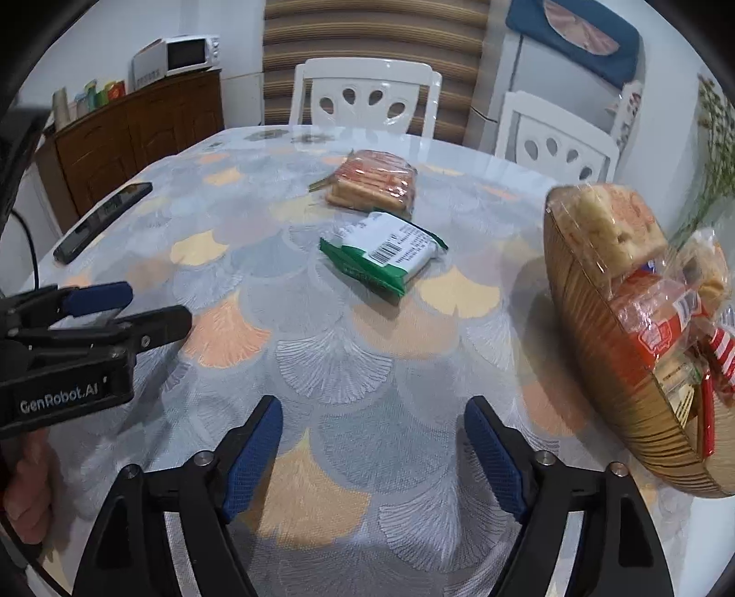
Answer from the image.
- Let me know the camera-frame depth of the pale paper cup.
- Not visible.
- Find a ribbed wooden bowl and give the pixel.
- column 611, row 372
